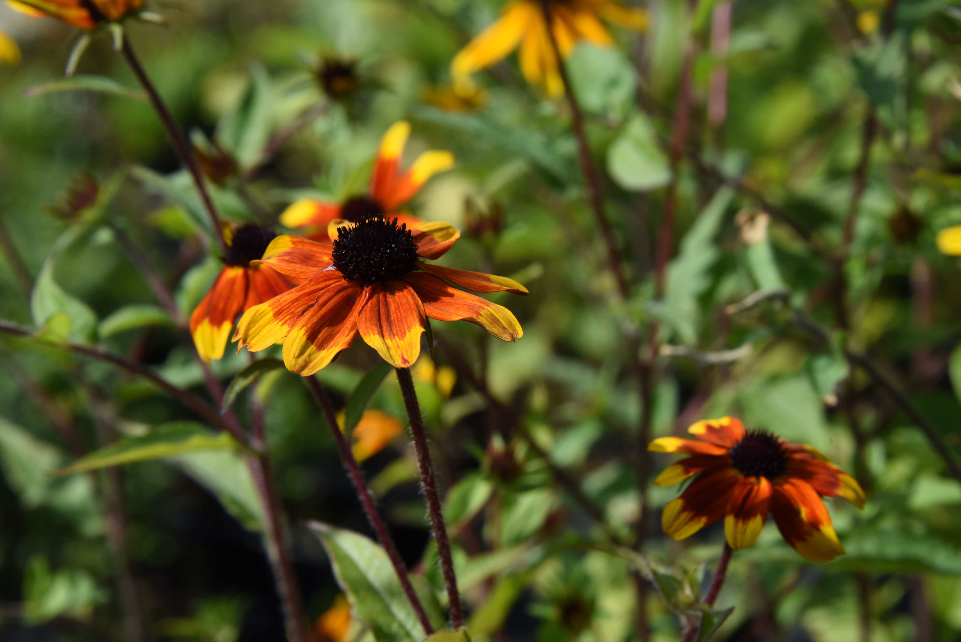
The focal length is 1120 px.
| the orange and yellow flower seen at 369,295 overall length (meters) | 0.049 |
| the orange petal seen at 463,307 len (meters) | 0.022 |
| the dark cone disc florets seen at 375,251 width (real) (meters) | 0.015 |
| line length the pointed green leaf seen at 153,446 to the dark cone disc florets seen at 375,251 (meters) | 0.067 |
